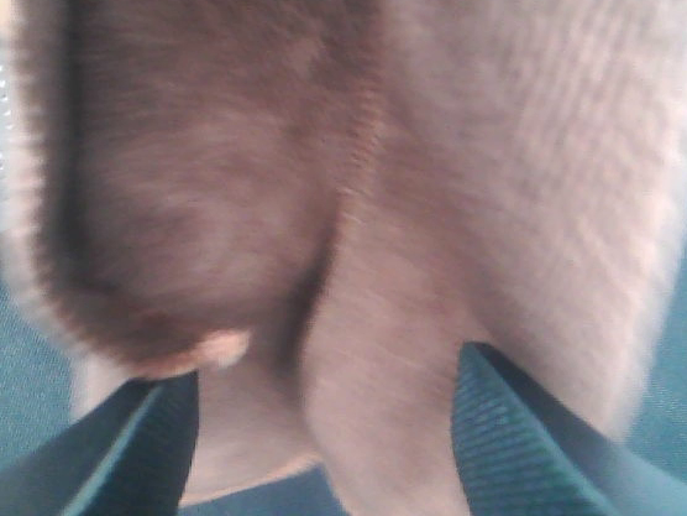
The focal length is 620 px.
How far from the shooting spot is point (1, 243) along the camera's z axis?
42.4 centimetres

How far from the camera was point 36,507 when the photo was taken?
0.071 meters

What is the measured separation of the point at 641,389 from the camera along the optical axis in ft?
1.621

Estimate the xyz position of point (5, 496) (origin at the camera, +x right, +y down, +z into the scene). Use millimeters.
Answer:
(-39, 28, 73)

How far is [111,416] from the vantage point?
0.093 m

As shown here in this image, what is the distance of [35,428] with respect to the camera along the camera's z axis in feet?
1.159

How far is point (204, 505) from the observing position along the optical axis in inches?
13.96

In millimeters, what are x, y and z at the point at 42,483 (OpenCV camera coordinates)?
(-36, 27, 76)

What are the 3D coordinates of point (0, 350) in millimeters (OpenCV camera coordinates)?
(-208, 56, 376)

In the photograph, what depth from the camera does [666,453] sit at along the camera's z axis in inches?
18.19

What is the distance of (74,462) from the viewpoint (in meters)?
0.081

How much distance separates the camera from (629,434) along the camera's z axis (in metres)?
0.462
